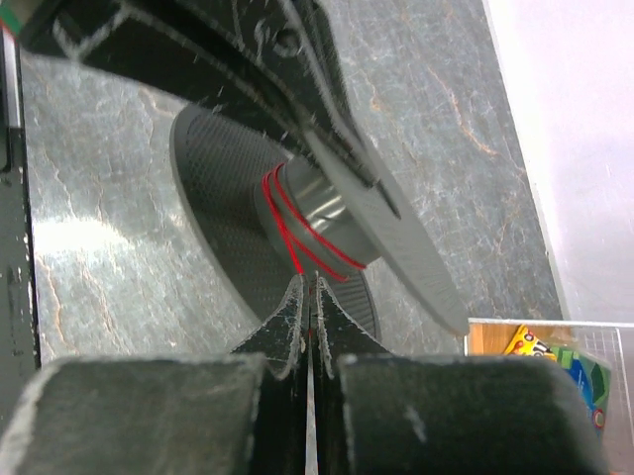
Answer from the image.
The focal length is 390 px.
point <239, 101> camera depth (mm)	125
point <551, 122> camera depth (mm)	627
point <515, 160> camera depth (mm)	640
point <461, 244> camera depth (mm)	573
